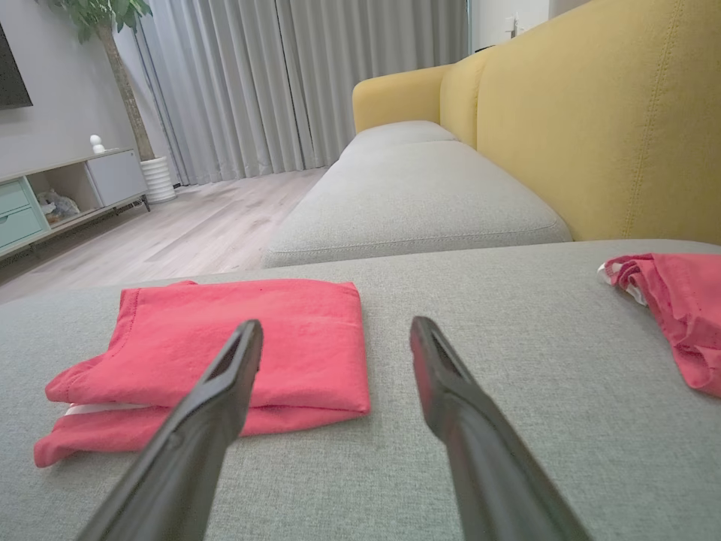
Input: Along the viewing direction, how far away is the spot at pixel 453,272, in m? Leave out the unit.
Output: 0.390
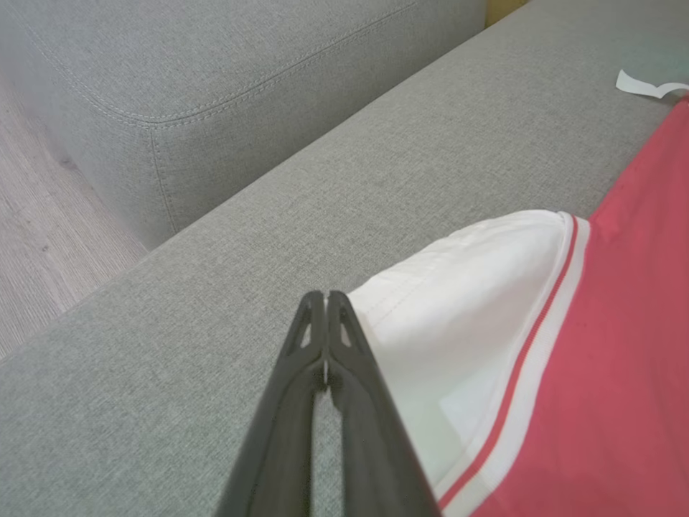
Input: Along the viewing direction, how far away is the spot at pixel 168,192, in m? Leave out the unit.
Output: 0.316
